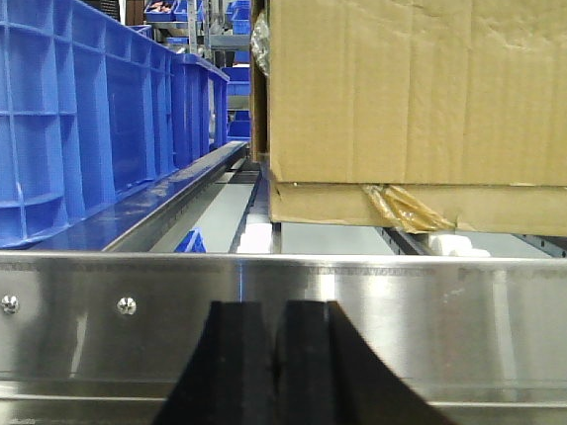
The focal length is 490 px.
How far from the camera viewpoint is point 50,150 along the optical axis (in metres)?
0.319

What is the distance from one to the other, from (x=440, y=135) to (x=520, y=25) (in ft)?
0.305

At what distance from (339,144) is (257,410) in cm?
32.6

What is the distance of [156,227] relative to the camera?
1.168 ft

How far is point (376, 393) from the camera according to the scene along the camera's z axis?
7.8cm

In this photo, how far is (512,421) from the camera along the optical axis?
254mm

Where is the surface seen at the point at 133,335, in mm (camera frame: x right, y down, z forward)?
(-74, 60, 240)

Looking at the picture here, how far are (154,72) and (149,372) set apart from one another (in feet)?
1.342

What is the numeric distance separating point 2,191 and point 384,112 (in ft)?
0.881

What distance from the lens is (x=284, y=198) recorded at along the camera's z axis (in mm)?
403

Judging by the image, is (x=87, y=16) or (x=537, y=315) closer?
(x=537, y=315)

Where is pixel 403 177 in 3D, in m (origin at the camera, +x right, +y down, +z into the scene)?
(0.094, -0.028, 0.386)

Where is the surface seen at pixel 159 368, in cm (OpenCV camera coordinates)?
(-6.2, 7.8, 24.5)

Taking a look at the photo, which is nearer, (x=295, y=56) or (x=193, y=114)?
(x=295, y=56)

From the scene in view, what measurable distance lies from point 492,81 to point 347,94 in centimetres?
10.4

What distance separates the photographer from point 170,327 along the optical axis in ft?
0.790

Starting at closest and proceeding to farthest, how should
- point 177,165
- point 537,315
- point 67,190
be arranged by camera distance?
1. point 537,315
2. point 67,190
3. point 177,165

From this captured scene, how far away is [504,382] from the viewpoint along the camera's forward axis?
25.7 centimetres

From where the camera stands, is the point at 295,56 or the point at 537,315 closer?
the point at 537,315

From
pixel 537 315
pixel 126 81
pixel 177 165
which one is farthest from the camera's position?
pixel 177 165

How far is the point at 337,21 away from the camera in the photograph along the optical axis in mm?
371

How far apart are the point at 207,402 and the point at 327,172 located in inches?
12.76

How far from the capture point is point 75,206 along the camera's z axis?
0.351 meters
